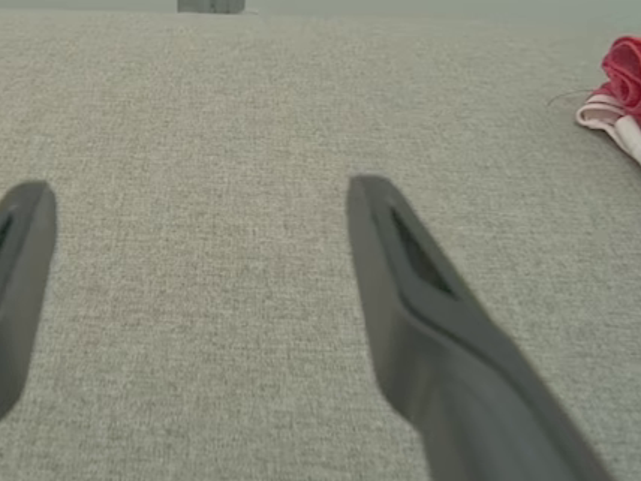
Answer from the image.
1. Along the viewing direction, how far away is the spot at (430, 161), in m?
It's about 0.329 meters away.
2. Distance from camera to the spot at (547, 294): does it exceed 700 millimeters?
no
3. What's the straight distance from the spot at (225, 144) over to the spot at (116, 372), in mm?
Just about 127 millimeters.
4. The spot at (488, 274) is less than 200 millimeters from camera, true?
no
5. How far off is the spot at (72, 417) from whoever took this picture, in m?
Its depth is about 0.213 meters.
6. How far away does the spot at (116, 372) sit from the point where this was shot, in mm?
I'd say 226 millimeters.
